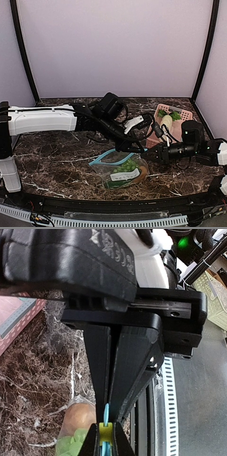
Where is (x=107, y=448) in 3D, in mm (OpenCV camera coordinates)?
(-3, 61, 81)

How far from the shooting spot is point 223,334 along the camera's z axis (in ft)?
1.991

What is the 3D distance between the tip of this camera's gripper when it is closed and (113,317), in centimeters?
6.9

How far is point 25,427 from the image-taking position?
20.6 cm

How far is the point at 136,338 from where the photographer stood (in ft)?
0.289

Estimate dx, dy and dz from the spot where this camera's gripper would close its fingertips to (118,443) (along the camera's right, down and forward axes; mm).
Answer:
(7, -6, -25)

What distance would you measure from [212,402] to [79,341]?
16.29 inches

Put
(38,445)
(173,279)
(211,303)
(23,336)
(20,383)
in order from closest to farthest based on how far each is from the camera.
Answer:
(173,279), (38,445), (20,383), (23,336), (211,303)

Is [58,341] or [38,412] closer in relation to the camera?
[38,412]

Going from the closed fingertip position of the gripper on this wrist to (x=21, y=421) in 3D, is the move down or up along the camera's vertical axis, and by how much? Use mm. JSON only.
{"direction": "down", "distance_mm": 71}

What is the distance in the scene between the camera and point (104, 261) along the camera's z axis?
0.036 metres

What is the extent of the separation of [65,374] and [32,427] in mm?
112

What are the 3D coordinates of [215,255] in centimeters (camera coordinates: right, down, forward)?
(37.8, -31.3, 45.3)

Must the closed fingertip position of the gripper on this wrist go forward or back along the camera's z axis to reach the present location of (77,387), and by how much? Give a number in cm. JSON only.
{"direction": "forward", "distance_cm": 18.1}

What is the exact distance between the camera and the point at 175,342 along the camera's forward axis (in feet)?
0.388

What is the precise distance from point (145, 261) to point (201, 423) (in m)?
0.428

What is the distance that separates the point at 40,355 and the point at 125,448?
0.249m

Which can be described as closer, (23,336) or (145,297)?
(145,297)

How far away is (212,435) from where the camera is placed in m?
0.345

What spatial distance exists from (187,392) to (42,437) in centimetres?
34.1

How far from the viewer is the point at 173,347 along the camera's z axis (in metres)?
0.123

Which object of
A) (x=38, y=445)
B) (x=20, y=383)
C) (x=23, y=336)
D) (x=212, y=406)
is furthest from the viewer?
(x=212, y=406)

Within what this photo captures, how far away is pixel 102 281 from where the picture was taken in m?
0.038

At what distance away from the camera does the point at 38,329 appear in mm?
289

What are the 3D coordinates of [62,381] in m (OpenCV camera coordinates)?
(-0.088, 0.069, 0.266)

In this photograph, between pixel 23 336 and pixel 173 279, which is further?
pixel 23 336

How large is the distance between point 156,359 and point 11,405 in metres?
0.234
